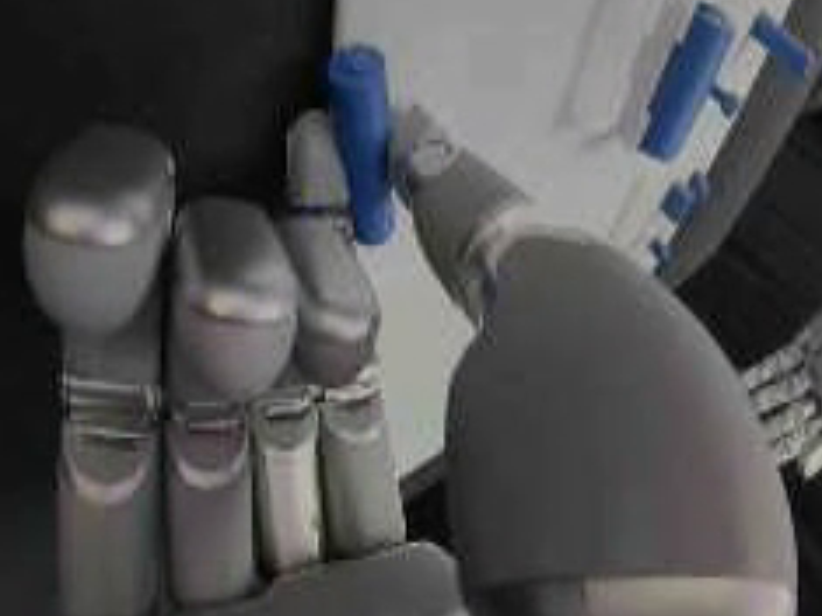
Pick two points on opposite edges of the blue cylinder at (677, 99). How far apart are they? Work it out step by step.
Real span ≈ 6.5 cm
Edges: (649, 156), (721, 12)
Span in the image = √((721 − 649)² + (156 − 12)²) = 161 px
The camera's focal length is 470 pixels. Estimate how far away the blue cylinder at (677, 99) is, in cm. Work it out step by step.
Depth = focal length × real span / span in the image = 470 × 6.5 / 161 = 19.0 cm
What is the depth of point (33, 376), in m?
0.12
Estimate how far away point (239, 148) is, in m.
0.13
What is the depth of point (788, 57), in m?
0.23
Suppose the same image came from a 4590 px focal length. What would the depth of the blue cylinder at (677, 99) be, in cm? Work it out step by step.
Depth = focal length × real span / span in the image = 4590 × 6.5 / 161 = 185.3 cm
